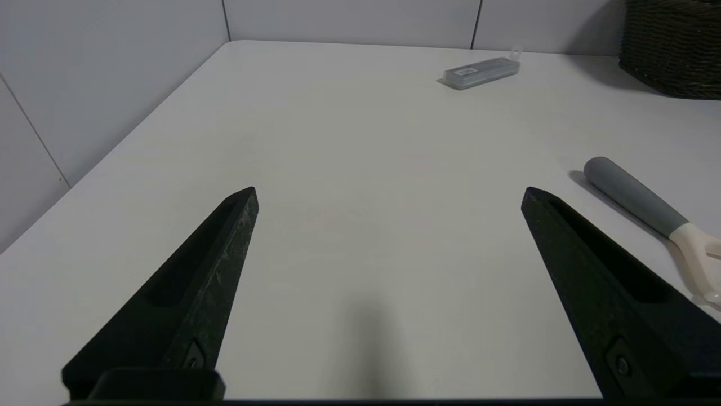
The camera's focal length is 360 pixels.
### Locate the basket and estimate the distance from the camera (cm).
(672,48), 47.7cm

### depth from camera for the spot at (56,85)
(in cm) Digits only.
29.7

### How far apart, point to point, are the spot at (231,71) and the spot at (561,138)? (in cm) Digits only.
44.8

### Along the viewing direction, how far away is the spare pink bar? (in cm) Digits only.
Not in frame

